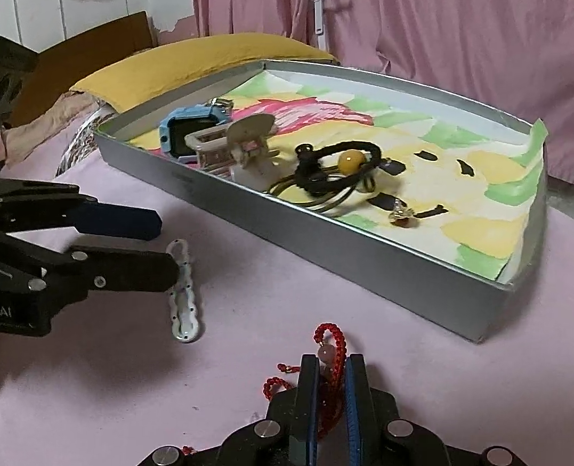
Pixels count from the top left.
How far from the camera would you say the yellow cushion at (197,58) is?
A. 0.434 m
B. 0.634 m
B
Tell me which of the small charm at (402,213) and the grey tray at (378,255) is more distant from the lens.
A. the small charm
B. the grey tray
A
Quick one: depth of the blue smartwatch at (188,128)?
A. 0.061 m
B. 0.229 m
C. 0.444 m
D. 0.118 m
B
How far away does the point at (540,302) sit from the point where this was shot?
A. 0.066 m
B. 0.133 m
B
depth from camera for the yellow bead at (349,160)
A. 0.418 m
B. 0.915 m
C. 0.191 m
D. 0.087 m
C
